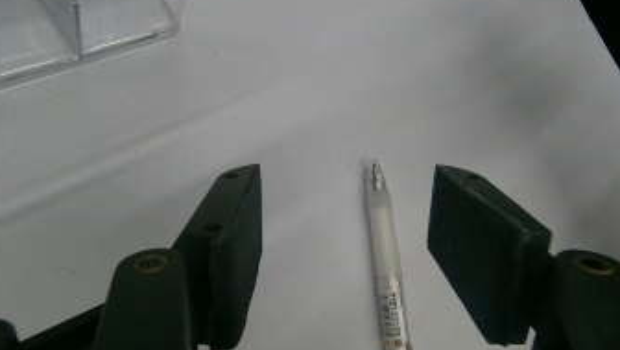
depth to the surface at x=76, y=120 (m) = 0.14
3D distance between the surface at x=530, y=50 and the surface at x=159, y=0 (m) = 0.26
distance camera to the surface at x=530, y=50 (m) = 0.29
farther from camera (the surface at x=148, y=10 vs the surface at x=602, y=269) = surface at x=148, y=10
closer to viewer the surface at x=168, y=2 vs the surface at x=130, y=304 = surface at x=130, y=304
